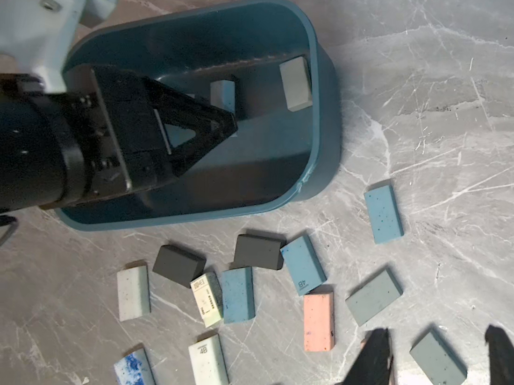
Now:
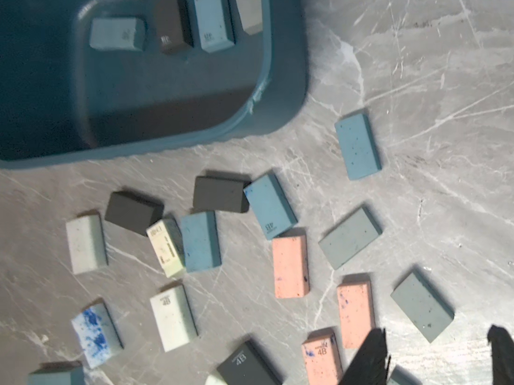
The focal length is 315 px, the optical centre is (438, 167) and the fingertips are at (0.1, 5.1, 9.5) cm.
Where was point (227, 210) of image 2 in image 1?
[264, 266]
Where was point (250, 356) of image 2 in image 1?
out of view
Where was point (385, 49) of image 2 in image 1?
[410, 128]
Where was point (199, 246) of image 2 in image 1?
[237, 299]
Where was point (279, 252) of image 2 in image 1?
[309, 308]
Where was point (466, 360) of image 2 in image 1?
out of view
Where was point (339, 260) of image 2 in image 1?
[363, 317]
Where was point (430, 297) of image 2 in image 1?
[445, 355]
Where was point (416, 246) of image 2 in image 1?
[433, 306]
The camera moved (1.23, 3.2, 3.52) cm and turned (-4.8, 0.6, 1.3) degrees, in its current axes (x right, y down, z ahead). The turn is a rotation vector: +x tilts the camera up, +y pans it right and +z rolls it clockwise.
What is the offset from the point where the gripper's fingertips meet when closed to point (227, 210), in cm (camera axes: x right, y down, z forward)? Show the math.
In image 1: (264, 266)
Lens distortion: small
With the camera's turn undone = (264, 266) rotated by (4.8, -0.6, -1.3) degrees = (266, 242)
Shift in x = 266 - 227 = 39 px
Pixels from centre = 266 - 438 = -172 px
Depth = (focal length × move right - pixels from centre × move ahead) / shift = (315 × 1.23 - (-172) × 3.52) / 39 = (387.45 - (-605.44)) / 39 = 992.89 / 39 = 25.5 cm
Right of the camera ≈ -17.1 cm
Down from the camera ≈ 3.3 cm
From the fingertips = (right, down, depth) - fingertips = (-17.1, 3.3, 25.5) - (0.1, 5.1, 9.5) = (-17.2, -1.8, 16.0) cm
Between the fingers? no
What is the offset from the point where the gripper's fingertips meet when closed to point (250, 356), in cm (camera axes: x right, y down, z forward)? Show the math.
In image 1: out of view, so can't triangulate
Depth ≈ 24.9 cm
Right of the camera ≈ -14.9 cm
Down from the camera ≈ 14.0 cm
From the fingertips = (right, down, depth) - fingertips = (-14.9, 14.0, 24.9) - (0.1, 5.1, 9.5) = (-15.0, 8.9, 15.4) cm
Between the fingers? no
